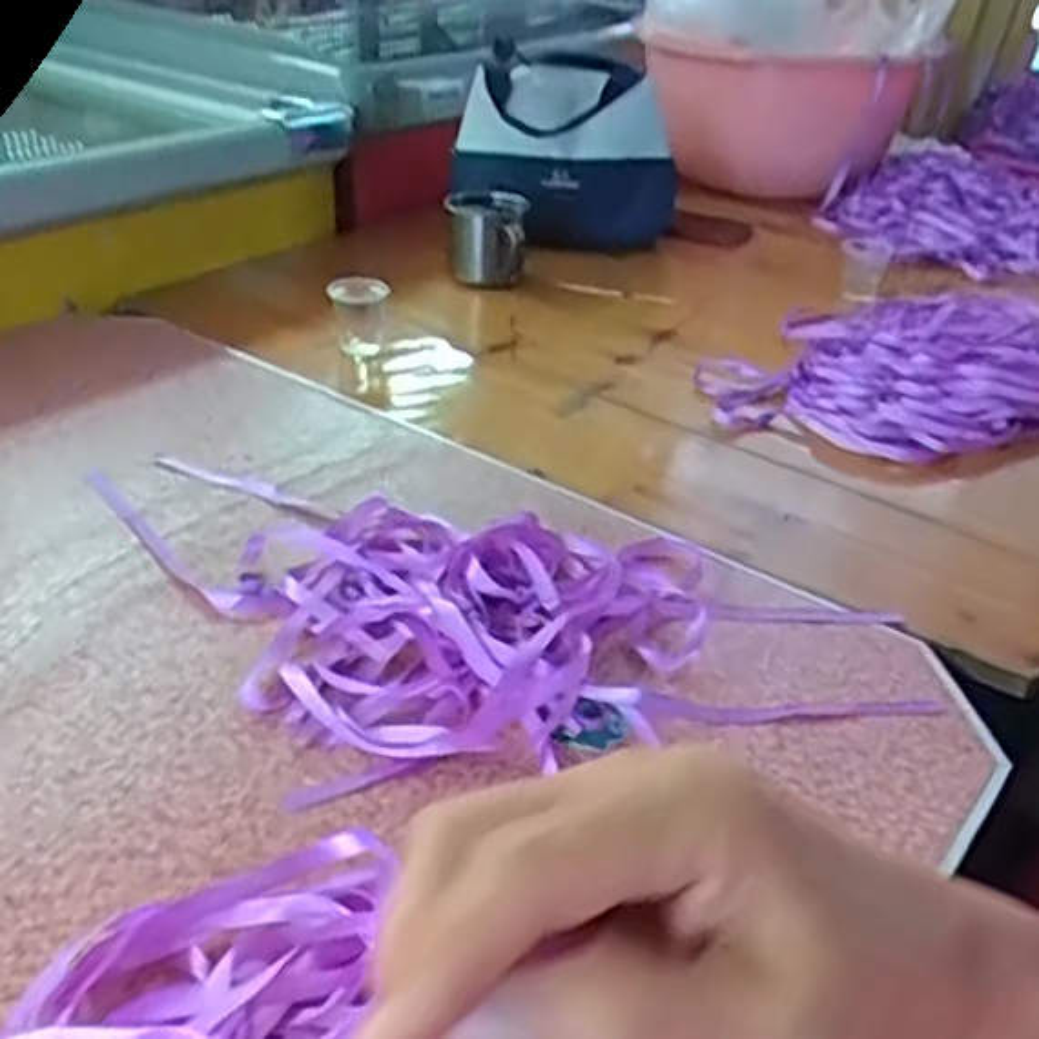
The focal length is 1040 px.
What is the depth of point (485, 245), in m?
1.066
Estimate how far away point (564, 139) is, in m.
1.176
